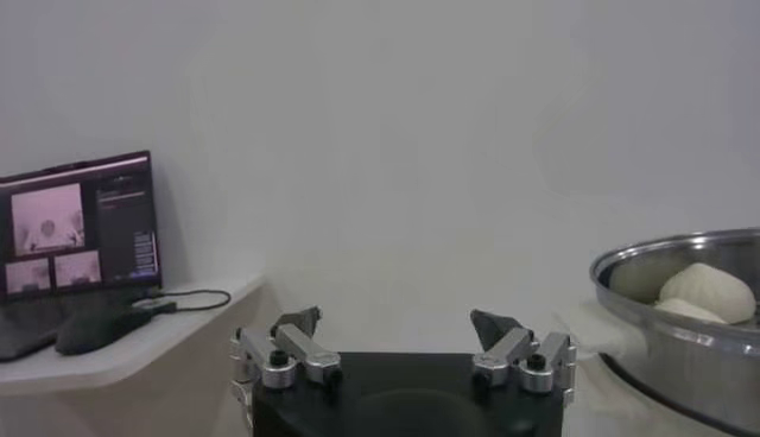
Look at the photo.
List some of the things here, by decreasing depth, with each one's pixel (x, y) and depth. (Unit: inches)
- black laptop: [80, 235]; 28.1 in
- black computer mouse: [82, 333]; 17.5 in
- white steamed bun: [708, 287]; 15.5 in
- white steamed bun: [679, 306]; 12.8 in
- metal steamer pot: [709, 372]; 10.2 in

